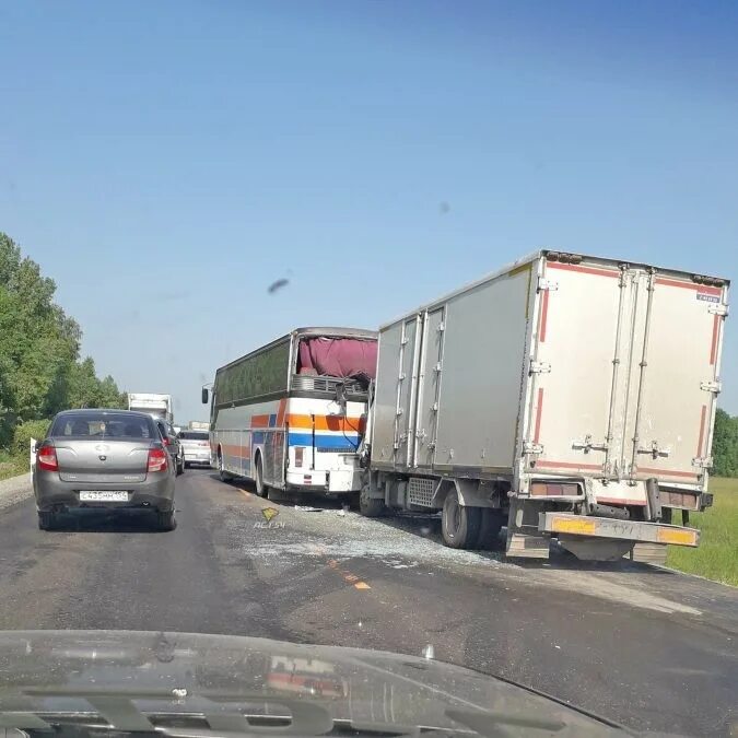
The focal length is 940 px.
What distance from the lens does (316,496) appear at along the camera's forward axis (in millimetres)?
22844

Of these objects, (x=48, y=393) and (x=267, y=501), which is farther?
(x=48, y=393)

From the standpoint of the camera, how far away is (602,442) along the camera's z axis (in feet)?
36.9

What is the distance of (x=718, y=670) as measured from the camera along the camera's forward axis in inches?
255

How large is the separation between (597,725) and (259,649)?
1.51 metres

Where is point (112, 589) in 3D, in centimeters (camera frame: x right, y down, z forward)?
(-236, 203, 863)

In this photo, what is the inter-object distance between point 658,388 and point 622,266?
157 cm

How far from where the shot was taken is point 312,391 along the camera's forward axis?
19.0 meters

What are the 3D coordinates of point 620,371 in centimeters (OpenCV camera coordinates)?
(301, 3, 1126)

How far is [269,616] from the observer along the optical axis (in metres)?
7.61

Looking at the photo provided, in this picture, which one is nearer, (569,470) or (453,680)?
(453,680)

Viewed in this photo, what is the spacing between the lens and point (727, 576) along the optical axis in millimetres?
11961

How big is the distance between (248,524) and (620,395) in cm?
680

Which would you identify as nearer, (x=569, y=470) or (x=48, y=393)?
(x=569, y=470)

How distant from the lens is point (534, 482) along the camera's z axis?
10.9 meters

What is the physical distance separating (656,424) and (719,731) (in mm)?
6806

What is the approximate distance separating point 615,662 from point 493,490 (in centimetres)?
582

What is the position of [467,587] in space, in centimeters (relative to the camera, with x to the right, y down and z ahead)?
(101, 224, 962)

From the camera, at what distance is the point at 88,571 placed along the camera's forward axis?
972 cm

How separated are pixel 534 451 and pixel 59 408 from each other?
69850 mm

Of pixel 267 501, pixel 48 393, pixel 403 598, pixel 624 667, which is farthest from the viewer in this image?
pixel 48 393

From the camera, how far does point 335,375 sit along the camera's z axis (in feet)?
64.0

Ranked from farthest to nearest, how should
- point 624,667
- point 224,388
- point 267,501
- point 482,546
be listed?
1. point 224,388
2. point 267,501
3. point 482,546
4. point 624,667
